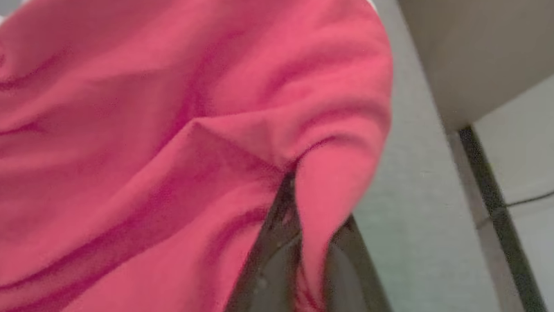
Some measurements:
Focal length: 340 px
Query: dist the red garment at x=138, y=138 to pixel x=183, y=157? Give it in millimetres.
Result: 28 millimetres
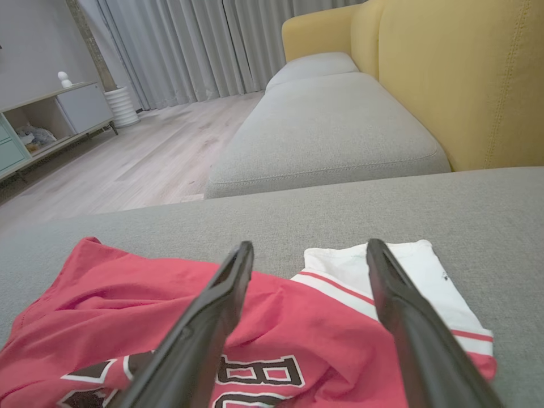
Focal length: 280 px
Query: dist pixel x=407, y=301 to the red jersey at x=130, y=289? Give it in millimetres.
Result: 248 millimetres
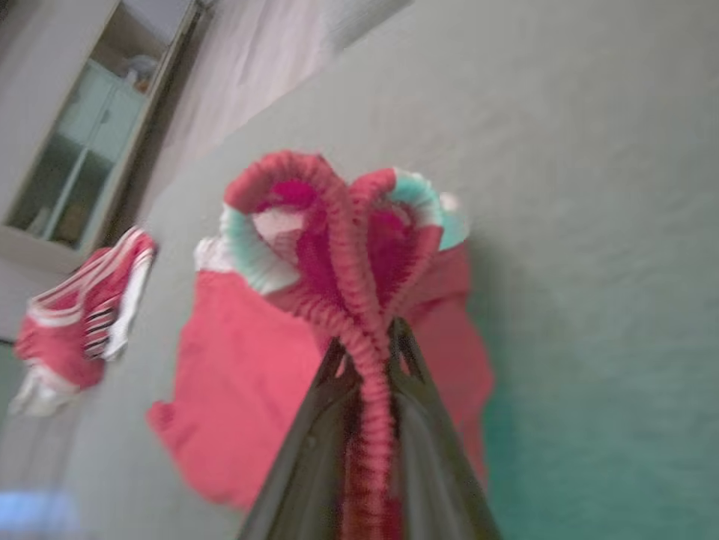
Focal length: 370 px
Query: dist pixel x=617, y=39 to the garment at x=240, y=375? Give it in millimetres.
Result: 267 millimetres
